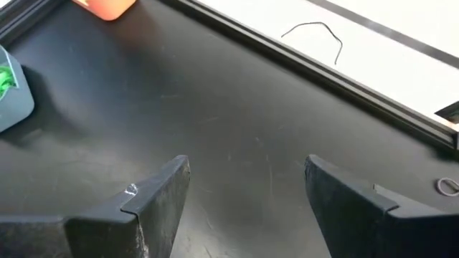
What is the current distance between the fingertips and the light teal basket at (x=16, y=100)? Report lengths in millimeters. roughly 415 mm
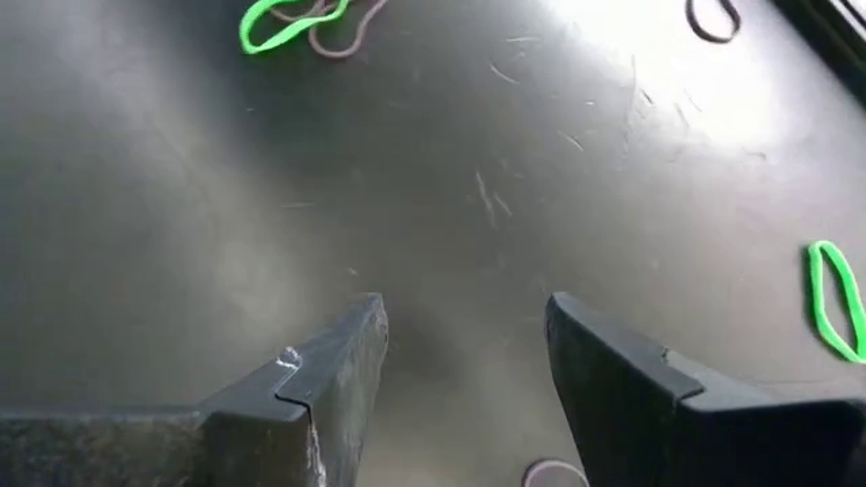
What is the current distance between the fingertips and the green strip at (x=822, y=248)? Report lengths in millimeters. roughly 306 mm
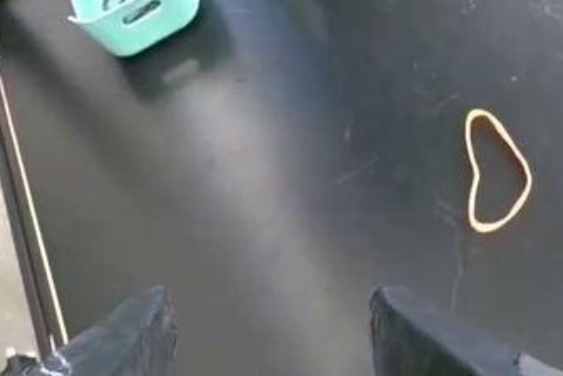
What is the current distance between the fingertips and the light teal basket at (x=128, y=27)? Report lengths in millimeters. roughly 367 mm
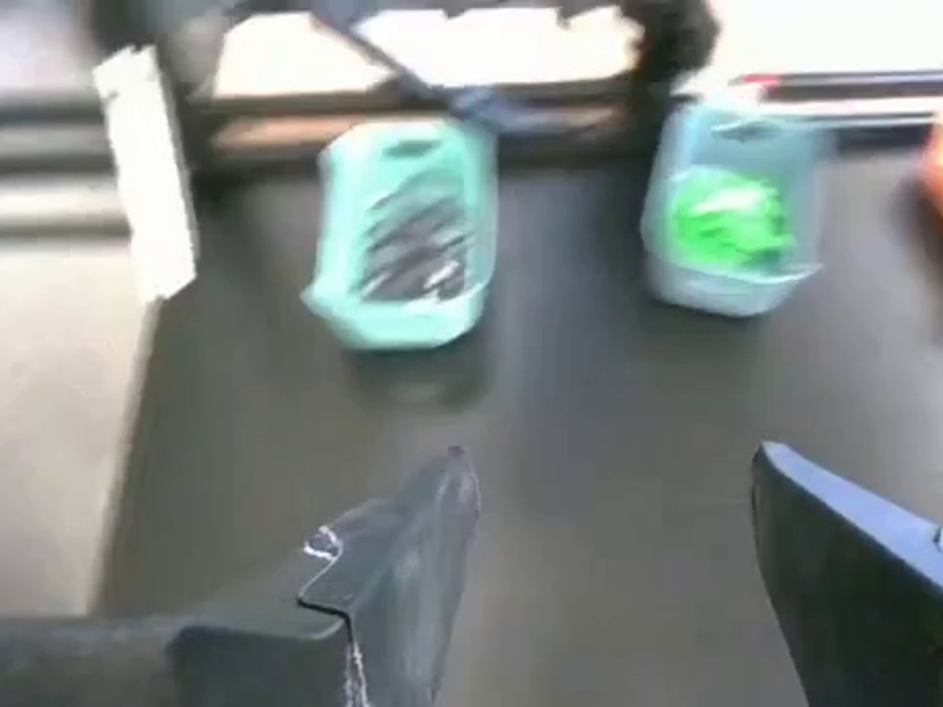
What is the current distance between the fingertips and the teal basket at (x=383, y=153)? Report lengths in millimeters. roughly 419 mm
